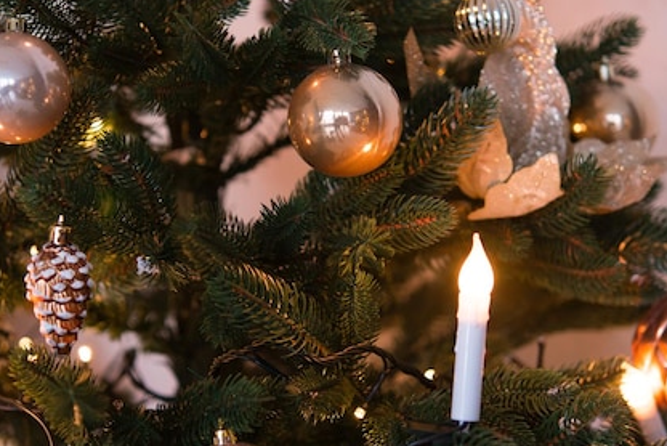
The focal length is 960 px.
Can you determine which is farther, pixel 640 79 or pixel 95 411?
pixel 640 79

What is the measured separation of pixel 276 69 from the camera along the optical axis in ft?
2.10

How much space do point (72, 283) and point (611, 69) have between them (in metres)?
0.52

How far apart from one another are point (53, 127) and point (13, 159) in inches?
5.0

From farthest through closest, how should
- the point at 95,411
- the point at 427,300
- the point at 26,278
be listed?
the point at 427,300, the point at 26,278, the point at 95,411

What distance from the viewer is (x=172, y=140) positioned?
804mm

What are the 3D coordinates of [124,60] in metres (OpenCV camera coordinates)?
(-0.14, -0.11, 0.64)

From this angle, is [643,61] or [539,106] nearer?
[539,106]

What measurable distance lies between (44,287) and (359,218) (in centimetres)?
20

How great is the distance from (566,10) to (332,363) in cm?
66

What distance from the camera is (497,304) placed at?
847 millimetres

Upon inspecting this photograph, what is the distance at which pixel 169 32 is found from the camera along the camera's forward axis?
0.63 metres

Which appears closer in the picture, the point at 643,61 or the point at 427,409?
the point at 427,409

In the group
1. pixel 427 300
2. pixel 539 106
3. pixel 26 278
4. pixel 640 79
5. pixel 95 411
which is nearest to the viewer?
pixel 95 411

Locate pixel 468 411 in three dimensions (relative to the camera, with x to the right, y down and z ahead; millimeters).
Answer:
(68, 94, 483)

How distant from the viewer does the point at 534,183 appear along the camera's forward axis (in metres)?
0.68

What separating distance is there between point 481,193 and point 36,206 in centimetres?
32

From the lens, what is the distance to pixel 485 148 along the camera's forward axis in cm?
69

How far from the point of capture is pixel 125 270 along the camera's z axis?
2.18 ft

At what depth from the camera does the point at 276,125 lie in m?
1.15

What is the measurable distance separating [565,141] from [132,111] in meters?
0.35

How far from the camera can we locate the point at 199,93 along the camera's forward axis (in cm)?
66

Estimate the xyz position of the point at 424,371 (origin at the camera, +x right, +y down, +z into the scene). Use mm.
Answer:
(69, 114, 740)
